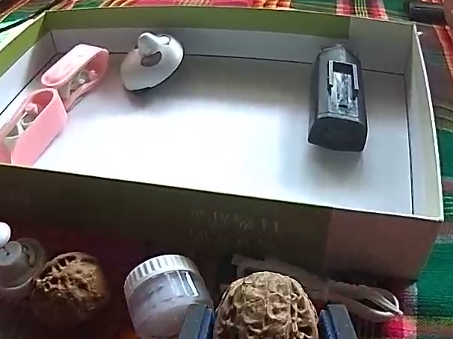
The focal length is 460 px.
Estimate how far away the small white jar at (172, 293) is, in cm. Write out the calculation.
True span ~ 2.6 cm
Endpoints: (130, 315), (202, 279)
Span in the image = sqrt((202 - 130)**2 + (315 - 279)**2) = 80 px
Depth = focal length * true span / span in the image = 460 * 2.6 / 80 = 14.9 cm
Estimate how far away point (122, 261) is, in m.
0.176
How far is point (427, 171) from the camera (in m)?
0.174
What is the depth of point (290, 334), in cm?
10.1
